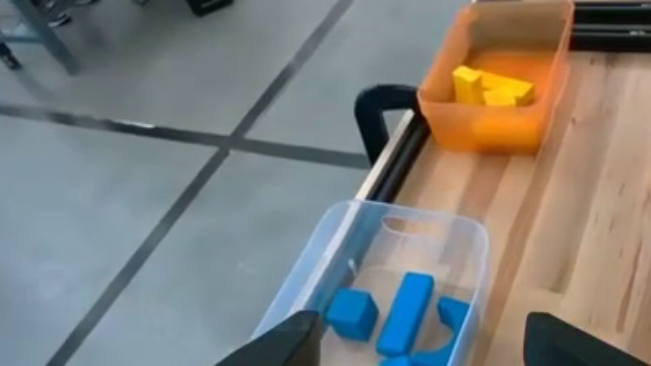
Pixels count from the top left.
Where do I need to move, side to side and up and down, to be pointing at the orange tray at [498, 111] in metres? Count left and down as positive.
-0.10, 0.00
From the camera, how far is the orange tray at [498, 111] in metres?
0.51
